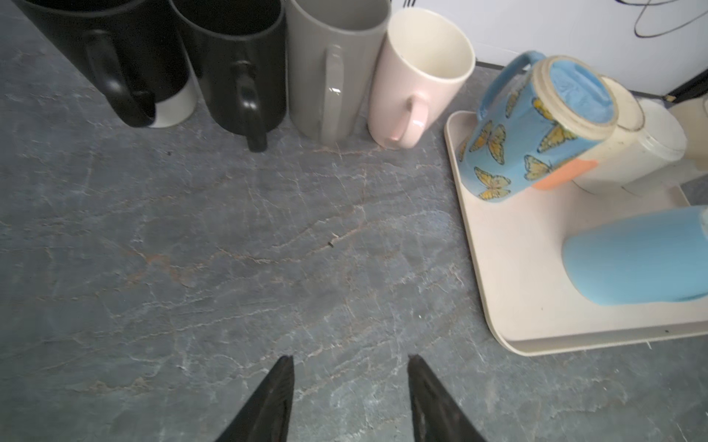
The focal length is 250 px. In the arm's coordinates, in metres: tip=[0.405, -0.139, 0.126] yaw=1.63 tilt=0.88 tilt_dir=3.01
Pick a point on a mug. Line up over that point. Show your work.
Mug: at (632, 260)
Going straight down, the gripper lands at: (315, 350)
Gap right in the image ≈ 0.282 m
Gap up in the image ≈ 0.068 m
Image right, in the arm's axes = (cos(yaw), sin(yaw)) = (cos(1.63), sin(1.63)) = (-0.059, 0.998)
Image up, in the arm's axes = (-sin(yaw), cos(yaw)) = (-0.998, -0.059)
Move = gap right × image right + gap up × image up = 0.282 × (-0.059, 0.998) + 0.068 × (-0.998, -0.059) = (-0.085, 0.277) m
Goal = tip + move = (0.405, -0.139) + (-0.085, 0.277) = (0.320, 0.138) m
Distance to move = √((-0.085)² + 0.277²) = 0.290 m
Lined up already (within 0.02 m)? 0.290 ≥ 0.02, so no
